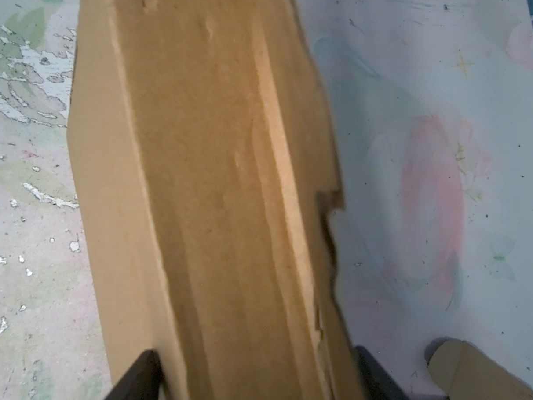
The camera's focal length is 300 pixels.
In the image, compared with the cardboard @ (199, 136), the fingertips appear lower.
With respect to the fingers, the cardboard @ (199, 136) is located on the left.
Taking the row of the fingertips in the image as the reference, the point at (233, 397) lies below it.
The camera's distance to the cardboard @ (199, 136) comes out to 82 millimeters.
